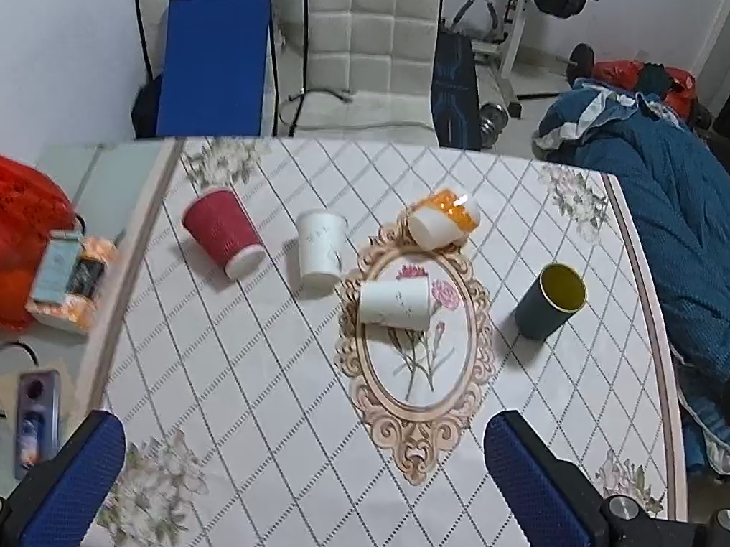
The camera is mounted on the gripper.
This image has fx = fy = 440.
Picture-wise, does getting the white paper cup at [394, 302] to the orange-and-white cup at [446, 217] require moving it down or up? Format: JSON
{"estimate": "up"}
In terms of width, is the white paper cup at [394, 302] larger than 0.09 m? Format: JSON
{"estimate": false}
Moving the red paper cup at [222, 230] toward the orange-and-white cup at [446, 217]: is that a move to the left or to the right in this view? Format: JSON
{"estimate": "right"}
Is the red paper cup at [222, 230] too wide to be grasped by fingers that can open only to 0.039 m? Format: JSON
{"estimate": true}
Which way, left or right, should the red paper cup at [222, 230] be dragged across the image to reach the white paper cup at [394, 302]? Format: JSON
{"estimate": "right"}
